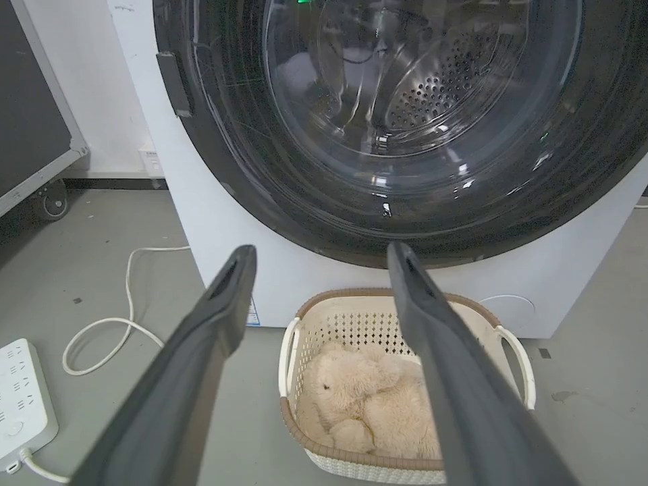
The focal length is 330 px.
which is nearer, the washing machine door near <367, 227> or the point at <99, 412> The washing machine door near <367, 227>.
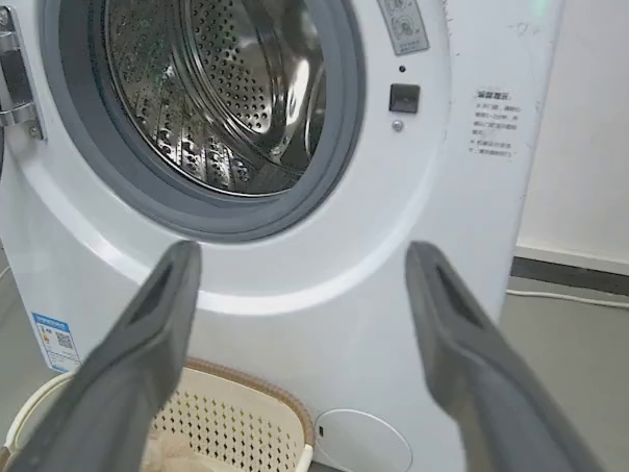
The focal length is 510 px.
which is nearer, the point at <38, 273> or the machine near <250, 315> The machine near <250, 315>.
